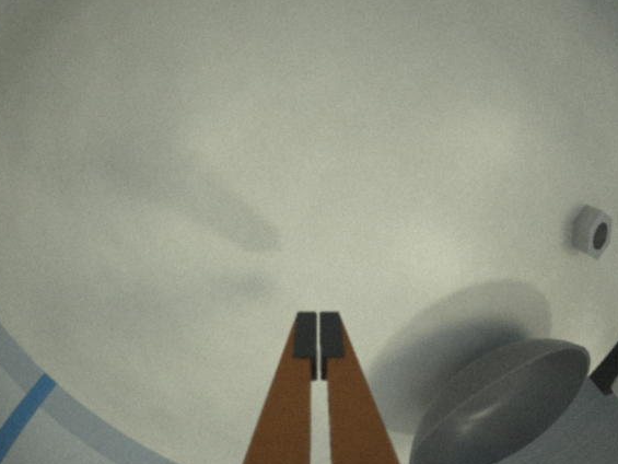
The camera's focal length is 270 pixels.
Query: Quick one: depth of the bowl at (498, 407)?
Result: I'd estimate 16.9 cm.
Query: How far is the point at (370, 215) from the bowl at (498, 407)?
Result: About 22.1 cm.
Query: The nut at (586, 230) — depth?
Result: That's 11.1 cm.
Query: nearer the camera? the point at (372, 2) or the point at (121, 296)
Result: The point at (372, 2), it seems.
